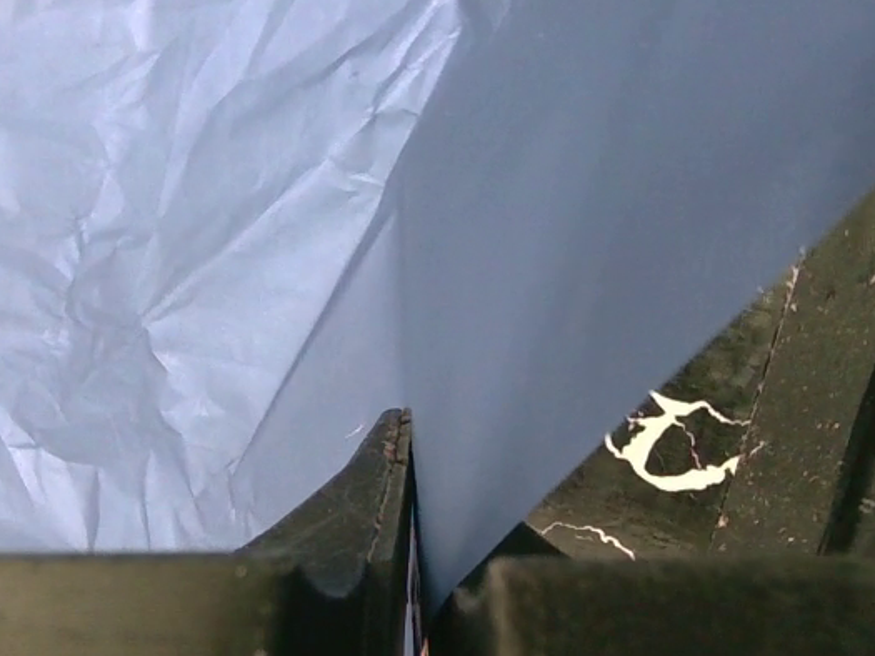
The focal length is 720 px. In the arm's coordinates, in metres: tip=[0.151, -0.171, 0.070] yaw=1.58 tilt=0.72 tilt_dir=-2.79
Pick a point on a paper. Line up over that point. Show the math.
Paper: at (202, 195)
Spot straight below the gripper: (464, 372)
Offset right in the picture ~ -0.081 m
Offset up in the picture ~ 0.047 m
Picture right, in the arm's axes = (cos(yaw), sin(yaw)) = (cos(1.58), sin(1.58)) = (-0.009, 1.000)
Picture up, in the arm's axes = (-sin(yaw), cos(yaw)) = (-1.000, -0.009)
Move = offset right * picture right + offset up * picture up = -0.081 * (-0.009, 1.000) + 0.047 * (-1.000, -0.009) = (-0.046, -0.081) m
Goal = tip + move = (0.151, -0.171) + (-0.046, -0.081) = (0.105, -0.252) m
Length of the move = sqrt((-0.046)**2 + (-0.081)**2) = 0.093 m
Lined up to begin with (within 0.02 m)? 0.093 >= 0.02, so no
